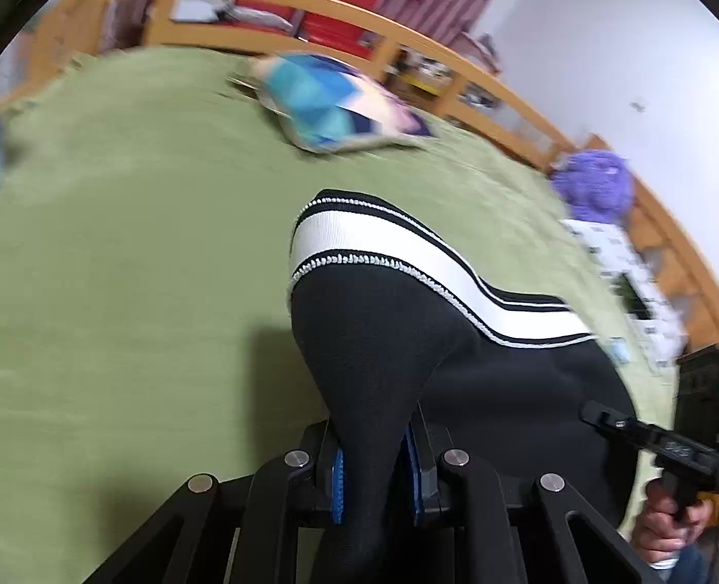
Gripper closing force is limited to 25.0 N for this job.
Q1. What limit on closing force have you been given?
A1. 25.0 N

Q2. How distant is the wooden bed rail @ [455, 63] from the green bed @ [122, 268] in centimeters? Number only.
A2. 104.5

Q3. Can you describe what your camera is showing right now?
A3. My gripper is holding a dark piece of fabric with a white striped band above a bed, with a second gripper holding it at the right and a few items near the bed's wooden rails.

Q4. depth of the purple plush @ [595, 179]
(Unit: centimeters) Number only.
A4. 101.9

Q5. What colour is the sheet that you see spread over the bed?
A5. Light green

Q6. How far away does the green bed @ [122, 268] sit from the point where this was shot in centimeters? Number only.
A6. 21.7

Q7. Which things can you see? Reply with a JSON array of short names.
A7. ["black fabric with white band", "bed", "patterned pillow", "wooden rails", "purple fluffy object", "black grippers", "hand", "wall"]

